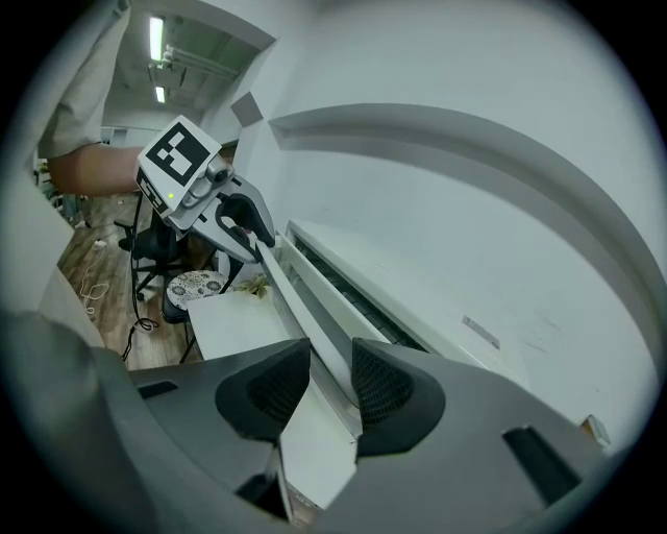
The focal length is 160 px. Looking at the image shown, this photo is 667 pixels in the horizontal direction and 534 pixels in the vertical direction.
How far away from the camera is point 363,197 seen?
2.125 ft

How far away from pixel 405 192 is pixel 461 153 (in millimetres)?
257

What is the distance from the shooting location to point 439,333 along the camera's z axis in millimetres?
106

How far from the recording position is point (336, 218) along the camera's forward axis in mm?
738

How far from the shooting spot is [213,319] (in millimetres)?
321

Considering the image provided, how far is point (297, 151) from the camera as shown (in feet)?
2.789

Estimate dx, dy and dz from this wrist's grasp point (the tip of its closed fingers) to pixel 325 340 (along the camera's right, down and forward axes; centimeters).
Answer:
(0.2, 0.6, 0.8)

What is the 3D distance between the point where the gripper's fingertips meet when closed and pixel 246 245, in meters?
0.157

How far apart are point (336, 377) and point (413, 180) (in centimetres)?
65.3

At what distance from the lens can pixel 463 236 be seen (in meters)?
0.444

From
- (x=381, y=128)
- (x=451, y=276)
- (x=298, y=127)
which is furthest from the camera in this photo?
(x=298, y=127)

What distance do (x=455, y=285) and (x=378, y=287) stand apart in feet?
1.674

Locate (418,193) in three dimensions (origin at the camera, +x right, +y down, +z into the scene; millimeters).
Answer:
(321, -263, 515)

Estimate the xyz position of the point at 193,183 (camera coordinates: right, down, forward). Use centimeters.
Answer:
(-14.9, -8.7, 12.6)

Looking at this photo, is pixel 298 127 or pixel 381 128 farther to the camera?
pixel 298 127

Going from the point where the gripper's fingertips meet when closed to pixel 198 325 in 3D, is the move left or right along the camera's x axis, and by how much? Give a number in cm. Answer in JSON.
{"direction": "left", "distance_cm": 30.3}

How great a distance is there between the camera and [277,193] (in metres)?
0.987

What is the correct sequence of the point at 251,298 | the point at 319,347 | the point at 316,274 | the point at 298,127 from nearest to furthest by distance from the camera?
1. the point at 319,347
2. the point at 316,274
3. the point at 251,298
4. the point at 298,127

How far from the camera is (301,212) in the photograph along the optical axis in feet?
2.848

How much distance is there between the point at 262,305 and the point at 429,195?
66.5cm

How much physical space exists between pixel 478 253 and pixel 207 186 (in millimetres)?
695

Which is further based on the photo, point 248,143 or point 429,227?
point 248,143

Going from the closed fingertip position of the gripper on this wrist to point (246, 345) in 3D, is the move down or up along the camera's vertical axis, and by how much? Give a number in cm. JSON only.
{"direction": "down", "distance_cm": 12.8}

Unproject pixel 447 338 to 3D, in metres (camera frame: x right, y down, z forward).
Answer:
(0.090, 0.058, 0.101)

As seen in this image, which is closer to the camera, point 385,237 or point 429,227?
point 429,227

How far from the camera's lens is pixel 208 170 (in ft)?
0.427

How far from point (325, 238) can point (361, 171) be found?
0.557 meters
